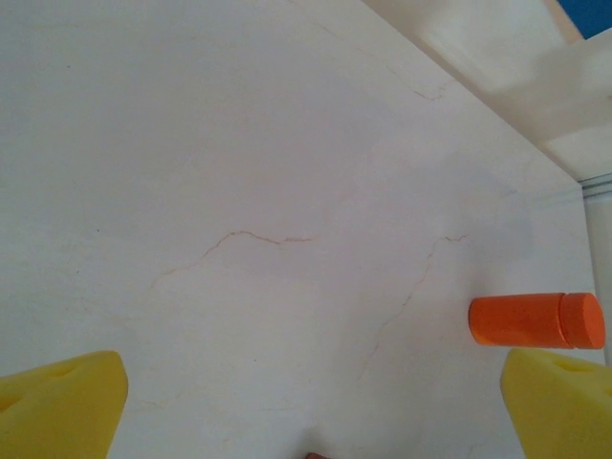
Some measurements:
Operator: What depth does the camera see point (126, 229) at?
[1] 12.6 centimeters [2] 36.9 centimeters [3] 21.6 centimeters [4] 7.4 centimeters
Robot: [3] 21.6 centimeters
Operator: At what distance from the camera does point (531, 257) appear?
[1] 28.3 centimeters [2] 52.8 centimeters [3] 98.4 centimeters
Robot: [2] 52.8 centimeters
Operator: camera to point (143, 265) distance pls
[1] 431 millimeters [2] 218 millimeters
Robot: [2] 218 millimeters
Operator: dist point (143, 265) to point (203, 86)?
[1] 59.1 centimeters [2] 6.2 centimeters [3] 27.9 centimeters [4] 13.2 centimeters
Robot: [4] 13.2 centimeters
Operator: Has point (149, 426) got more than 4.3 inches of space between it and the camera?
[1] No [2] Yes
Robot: [2] Yes
